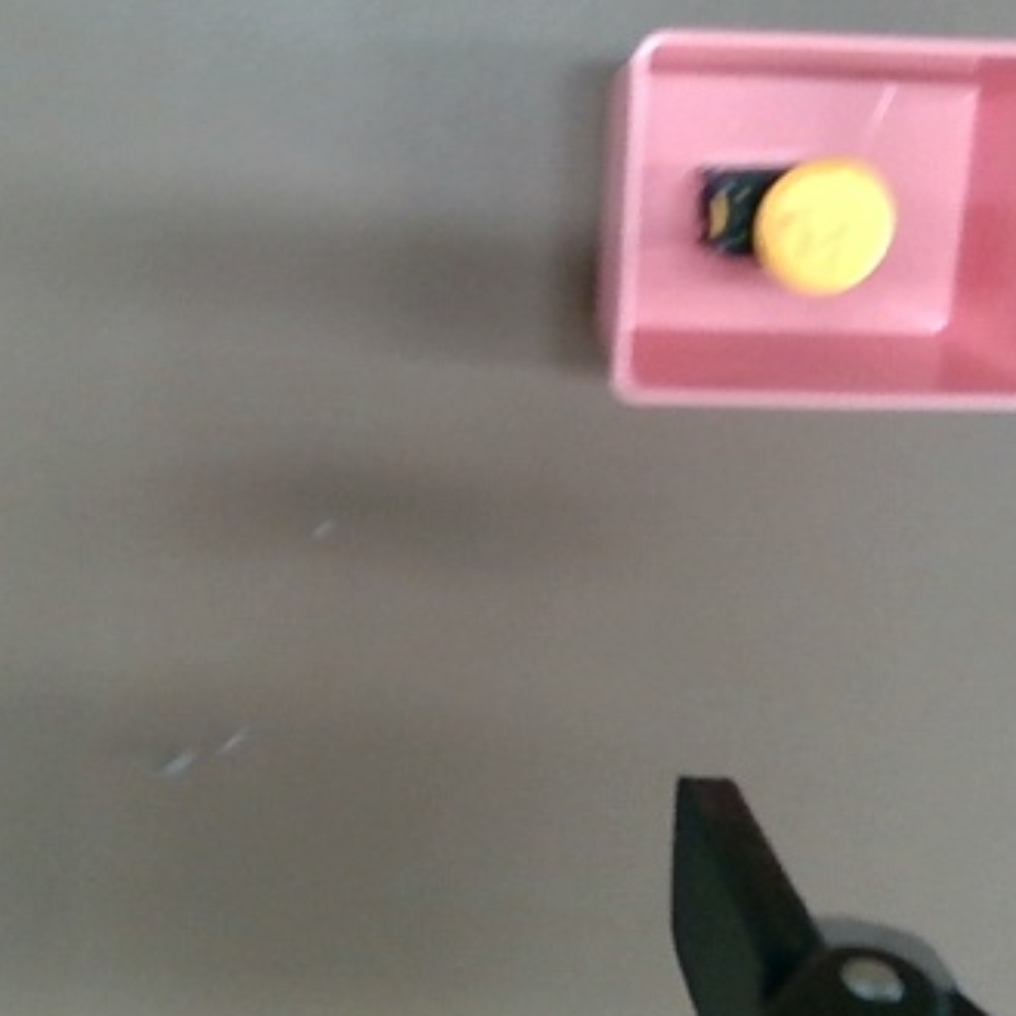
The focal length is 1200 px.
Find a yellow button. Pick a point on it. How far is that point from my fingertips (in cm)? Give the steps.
Where the fingertips would meet: at (333, 807), depth ≈ 16.4 cm
Yellow button: at (826, 220), depth ≈ 34.2 cm
Ahead = object depth - fingertip depth = 34.2 - 16.4 = 17.8 cm
Right of the fingertips ≈ 12.9 cm
Down from the fingertips ≈ -10.3 cm
Total distance = √(ahead² + right² + down²) = √(17.8² + 12.9² + (-10.3)²) = 24.3 cm
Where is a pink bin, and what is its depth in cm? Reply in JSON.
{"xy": [992, 134], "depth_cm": 40.6}
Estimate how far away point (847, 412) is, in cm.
43.9
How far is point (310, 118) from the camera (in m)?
0.409
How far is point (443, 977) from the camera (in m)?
0.488
